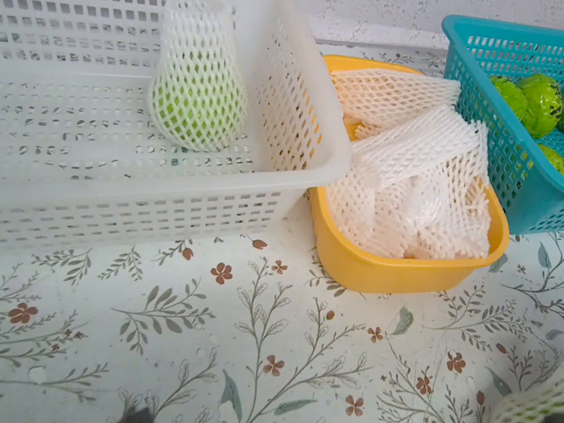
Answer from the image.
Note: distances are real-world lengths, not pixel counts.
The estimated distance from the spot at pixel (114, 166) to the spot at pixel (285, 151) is 144 millimeters.
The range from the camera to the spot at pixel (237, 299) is 317 millimeters.
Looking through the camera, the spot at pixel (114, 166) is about 376 millimeters away.
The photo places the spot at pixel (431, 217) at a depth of 295 millimeters.
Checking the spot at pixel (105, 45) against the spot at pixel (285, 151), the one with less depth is the spot at pixel (285, 151).
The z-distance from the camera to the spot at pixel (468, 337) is 317 millimeters.
